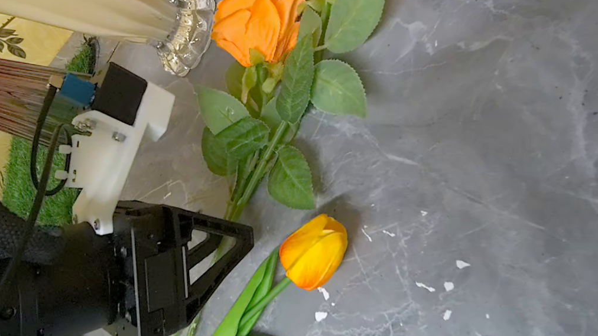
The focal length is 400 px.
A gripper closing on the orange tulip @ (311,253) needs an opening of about 4.4cm.
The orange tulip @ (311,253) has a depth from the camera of 23.8cm.
